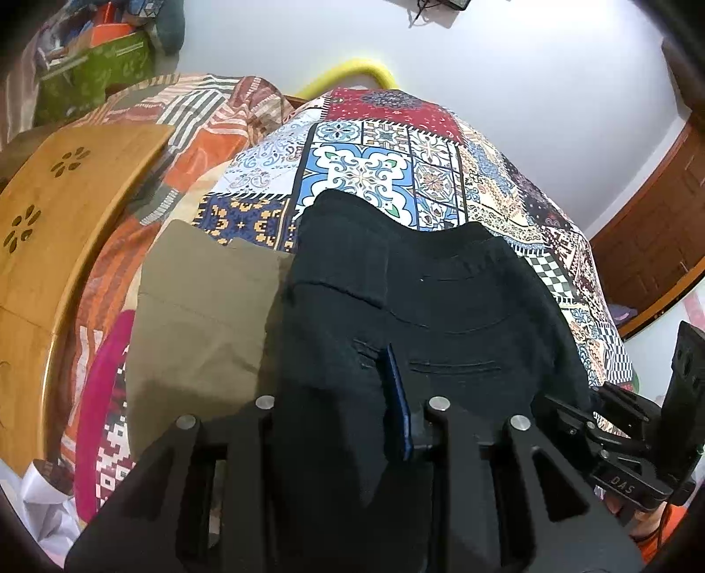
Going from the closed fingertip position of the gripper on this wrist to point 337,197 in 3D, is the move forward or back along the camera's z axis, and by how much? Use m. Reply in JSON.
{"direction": "forward", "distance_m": 0.037}

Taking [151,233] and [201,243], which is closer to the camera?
[201,243]

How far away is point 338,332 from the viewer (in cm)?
10.1

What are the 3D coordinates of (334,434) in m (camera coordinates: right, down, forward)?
(-0.006, 0.044, 0.071)

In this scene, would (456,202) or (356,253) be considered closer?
(356,253)

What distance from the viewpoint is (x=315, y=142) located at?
312mm

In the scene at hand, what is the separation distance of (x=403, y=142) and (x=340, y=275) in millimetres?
299

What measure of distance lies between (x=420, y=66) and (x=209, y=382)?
1.295m

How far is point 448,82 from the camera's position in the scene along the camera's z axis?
0.919m

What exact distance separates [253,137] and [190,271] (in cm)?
46.0

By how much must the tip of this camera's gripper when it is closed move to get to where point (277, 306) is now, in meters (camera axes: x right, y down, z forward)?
(-0.045, -0.022, 0.024)

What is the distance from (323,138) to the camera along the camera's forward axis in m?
0.317

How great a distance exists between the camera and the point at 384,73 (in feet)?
2.934

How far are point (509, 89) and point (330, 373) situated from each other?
1469 millimetres

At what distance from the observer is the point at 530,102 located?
917 millimetres

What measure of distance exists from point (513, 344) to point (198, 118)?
2.035 feet

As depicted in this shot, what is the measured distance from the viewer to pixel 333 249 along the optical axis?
132 millimetres

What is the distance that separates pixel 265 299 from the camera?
0.155 meters

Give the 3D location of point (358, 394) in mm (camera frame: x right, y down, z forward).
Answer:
(1, 37, 86)

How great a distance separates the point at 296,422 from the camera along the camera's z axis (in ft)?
0.239

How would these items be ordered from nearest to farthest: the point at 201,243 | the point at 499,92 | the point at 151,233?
the point at 201,243, the point at 151,233, the point at 499,92

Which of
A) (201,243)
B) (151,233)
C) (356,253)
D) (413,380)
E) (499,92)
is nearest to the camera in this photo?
(413,380)

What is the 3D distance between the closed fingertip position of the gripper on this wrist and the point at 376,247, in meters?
0.059

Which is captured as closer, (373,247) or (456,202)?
(373,247)

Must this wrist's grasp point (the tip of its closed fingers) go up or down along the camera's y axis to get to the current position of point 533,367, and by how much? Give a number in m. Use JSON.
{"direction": "down", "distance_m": 0.021}

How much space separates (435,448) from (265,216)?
0.240m

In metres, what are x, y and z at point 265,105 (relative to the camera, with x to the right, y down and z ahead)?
(-0.201, -0.406, 0.492)
